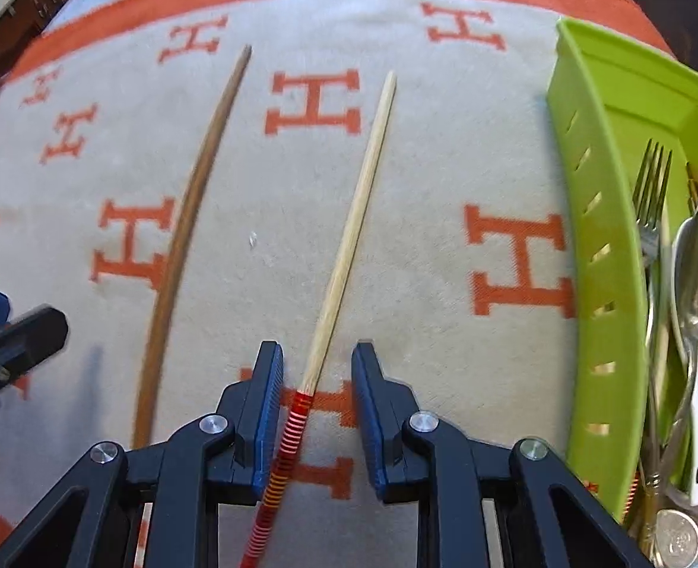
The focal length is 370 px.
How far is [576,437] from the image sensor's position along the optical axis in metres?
0.11

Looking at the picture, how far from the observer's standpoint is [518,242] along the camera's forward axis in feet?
0.45

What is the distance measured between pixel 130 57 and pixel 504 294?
0.28 m

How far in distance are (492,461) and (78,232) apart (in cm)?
20.8

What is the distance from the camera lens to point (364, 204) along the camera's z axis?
145 millimetres

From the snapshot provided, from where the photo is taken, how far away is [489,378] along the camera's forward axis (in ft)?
0.41

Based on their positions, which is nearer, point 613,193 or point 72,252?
point 613,193

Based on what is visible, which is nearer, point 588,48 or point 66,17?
point 588,48

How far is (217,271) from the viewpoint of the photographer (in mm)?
143

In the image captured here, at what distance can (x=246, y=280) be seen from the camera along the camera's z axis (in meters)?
0.14

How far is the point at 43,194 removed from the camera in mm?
166

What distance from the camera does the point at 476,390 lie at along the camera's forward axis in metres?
0.12

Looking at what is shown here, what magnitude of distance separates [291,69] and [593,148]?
0.15 m

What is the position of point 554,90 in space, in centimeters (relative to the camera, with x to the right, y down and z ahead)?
(10.3, -9.2, 13.9)

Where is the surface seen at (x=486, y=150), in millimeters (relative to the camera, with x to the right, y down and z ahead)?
(63, -58, 147)

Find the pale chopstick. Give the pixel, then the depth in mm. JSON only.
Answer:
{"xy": [347, 238], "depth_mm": 141}

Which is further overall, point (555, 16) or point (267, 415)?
point (555, 16)

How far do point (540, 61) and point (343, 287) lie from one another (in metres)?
0.17
